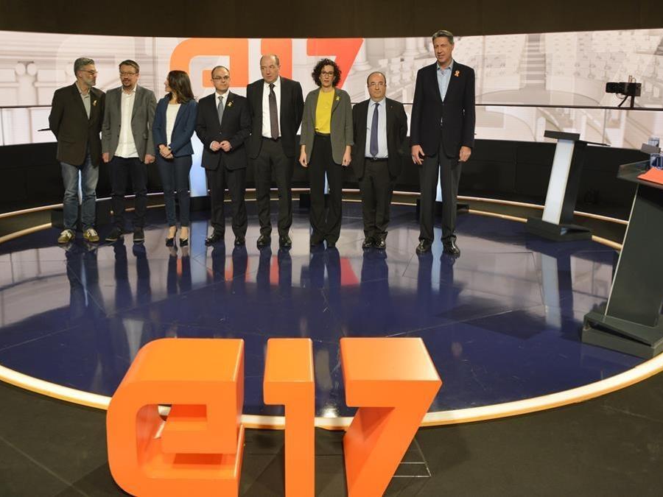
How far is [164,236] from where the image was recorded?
7420 mm

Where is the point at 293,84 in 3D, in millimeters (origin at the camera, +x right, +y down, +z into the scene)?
(-347, -1497, 6694)

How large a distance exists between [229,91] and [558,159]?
3539 mm

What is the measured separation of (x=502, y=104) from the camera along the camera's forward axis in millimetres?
10227

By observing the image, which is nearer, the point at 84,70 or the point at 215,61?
the point at 84,70

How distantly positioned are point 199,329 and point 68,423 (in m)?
1.42

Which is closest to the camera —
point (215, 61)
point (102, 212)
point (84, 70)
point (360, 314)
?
point (360, 314)

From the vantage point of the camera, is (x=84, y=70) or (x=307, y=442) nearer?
(x=307, y=442)

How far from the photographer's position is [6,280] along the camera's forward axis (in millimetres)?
5804

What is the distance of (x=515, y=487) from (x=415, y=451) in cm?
47

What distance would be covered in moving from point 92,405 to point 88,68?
4192 millimetres

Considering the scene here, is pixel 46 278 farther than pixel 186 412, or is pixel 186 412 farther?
pixel 46 278

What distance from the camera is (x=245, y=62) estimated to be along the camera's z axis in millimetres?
9972

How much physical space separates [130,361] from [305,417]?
1.77m

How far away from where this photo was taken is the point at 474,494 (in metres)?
2.97

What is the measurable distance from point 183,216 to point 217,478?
451 cm

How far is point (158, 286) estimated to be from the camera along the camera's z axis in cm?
568

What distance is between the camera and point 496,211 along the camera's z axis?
29.7 ft

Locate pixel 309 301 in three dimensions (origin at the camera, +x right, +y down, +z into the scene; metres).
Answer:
(-0.17, 0.39, 5.44)

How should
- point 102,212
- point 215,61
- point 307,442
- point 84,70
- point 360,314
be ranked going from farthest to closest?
1. point 215,61
2. point 102,212
3. point 84,70
4. point 360,314
5. point 307,442

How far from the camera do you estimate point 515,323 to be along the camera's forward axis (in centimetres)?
504

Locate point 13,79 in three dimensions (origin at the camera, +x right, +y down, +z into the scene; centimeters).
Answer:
(-392, -209, 888)

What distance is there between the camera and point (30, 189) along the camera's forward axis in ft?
30.7
